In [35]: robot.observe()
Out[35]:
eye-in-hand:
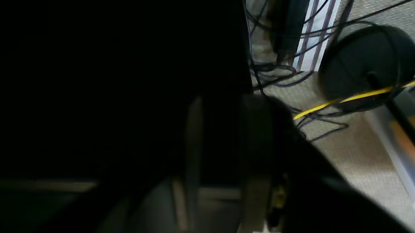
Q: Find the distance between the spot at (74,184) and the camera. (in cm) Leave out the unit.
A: 22.1
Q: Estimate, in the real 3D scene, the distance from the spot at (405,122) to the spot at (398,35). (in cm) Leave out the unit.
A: 19.0
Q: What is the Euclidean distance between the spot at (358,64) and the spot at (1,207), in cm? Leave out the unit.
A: 66.4
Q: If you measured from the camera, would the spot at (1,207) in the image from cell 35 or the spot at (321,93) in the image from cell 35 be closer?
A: spot at (1,207) in the image from cell 35
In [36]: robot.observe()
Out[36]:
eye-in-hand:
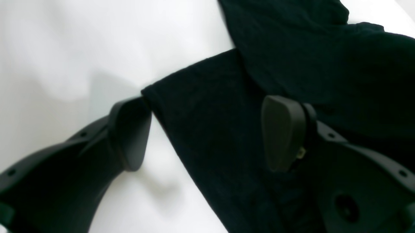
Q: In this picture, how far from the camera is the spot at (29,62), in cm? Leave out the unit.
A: 11.5
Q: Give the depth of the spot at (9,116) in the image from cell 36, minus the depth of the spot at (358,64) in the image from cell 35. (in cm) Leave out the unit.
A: -55.8
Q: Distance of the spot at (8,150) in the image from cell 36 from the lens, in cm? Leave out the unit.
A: 10.4
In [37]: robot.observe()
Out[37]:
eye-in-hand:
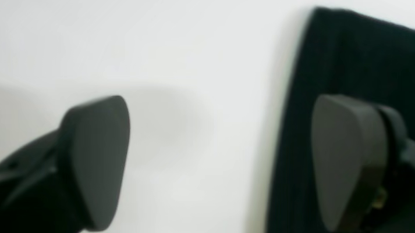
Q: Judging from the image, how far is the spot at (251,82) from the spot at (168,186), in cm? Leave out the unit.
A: 7.0
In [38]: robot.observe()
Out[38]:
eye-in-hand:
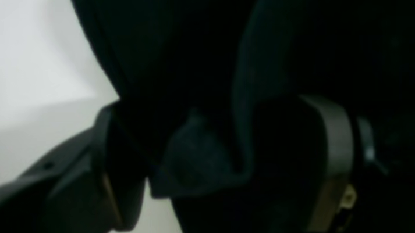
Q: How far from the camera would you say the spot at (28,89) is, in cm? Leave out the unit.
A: 15.0
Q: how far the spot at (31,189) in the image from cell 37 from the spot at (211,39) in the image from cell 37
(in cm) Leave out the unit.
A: 11.8
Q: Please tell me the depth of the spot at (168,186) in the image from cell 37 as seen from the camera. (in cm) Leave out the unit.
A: 16.9
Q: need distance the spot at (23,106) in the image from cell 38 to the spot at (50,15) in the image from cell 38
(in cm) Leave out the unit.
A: 4.5
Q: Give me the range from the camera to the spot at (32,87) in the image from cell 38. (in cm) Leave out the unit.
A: 14.8
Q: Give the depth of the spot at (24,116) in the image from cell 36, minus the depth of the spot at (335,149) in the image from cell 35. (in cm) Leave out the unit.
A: -73.1
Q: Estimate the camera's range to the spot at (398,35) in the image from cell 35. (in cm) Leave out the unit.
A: 63.5
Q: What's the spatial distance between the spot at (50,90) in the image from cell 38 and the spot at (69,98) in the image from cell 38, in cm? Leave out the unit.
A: 1.0
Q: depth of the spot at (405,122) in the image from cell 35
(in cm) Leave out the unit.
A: 57.6
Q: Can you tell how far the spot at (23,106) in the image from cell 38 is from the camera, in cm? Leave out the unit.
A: 15.3
